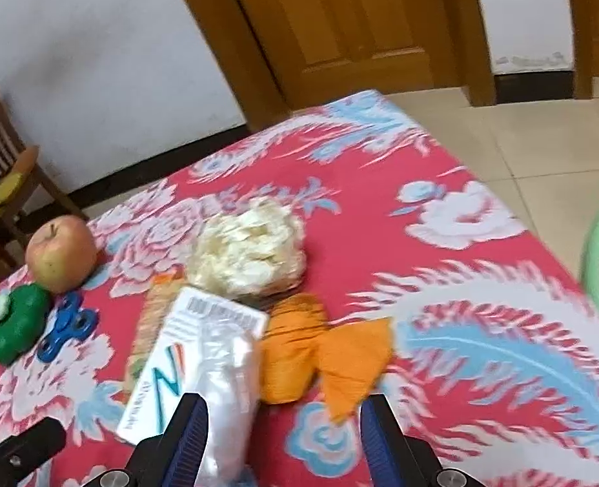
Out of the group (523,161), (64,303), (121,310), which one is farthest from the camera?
(523,161)

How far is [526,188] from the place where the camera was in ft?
3.29

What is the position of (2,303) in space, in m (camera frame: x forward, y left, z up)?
(0.313, 0.293, -0.049)

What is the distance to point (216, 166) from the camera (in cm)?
39.9

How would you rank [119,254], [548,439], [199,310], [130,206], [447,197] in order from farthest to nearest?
[130,206], [119,254], [447,197], [199,310], [548,439]

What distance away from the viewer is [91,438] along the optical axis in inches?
8.11

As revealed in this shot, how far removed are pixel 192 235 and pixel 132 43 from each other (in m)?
1.42

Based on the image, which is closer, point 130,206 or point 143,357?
point 143,357

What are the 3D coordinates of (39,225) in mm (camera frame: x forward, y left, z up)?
(2010, 1534, 161)

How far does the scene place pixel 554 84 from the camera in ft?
4.02

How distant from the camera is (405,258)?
0.734ft

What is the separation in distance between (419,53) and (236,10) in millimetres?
758

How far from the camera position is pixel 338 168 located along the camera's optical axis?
1.037 feet

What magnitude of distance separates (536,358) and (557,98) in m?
1.57

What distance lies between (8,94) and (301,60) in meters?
1.40

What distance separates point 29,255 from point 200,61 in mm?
1319

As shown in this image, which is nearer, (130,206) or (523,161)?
(130,206)

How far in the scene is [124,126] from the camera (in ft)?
5.33

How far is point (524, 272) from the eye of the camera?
0.19 m

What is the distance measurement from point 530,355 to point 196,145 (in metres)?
1.70

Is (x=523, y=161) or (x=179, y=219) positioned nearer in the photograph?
(x=179, y=219)

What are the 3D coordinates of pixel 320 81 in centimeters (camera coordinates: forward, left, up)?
(166.9, -9.5, 72.0)

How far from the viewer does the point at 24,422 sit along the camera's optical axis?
0.24m
